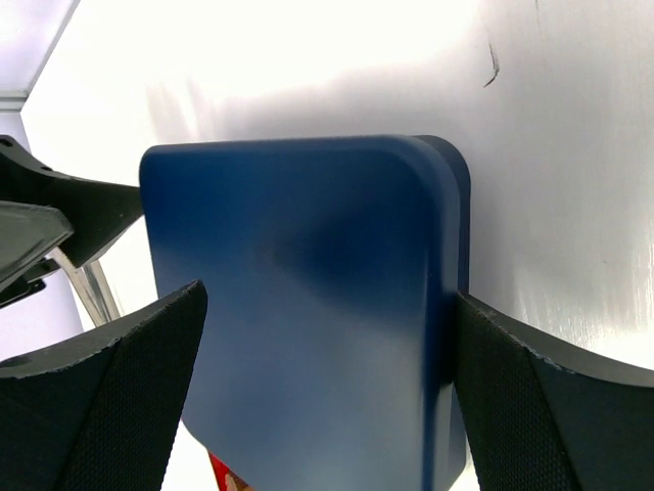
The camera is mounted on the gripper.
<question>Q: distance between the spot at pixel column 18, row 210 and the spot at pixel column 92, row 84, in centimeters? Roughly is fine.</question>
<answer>33 cm</answer>
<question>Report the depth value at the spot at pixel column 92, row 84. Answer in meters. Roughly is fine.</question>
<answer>0.44 m</answer>
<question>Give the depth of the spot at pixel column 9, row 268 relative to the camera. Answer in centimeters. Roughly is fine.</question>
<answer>18 cm</answer>
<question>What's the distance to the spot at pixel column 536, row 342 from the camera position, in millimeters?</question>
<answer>91 mm</answer>
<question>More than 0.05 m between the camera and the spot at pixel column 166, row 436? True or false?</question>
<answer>true</answer>
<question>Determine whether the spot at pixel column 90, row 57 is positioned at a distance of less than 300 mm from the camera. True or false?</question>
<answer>false</answer>
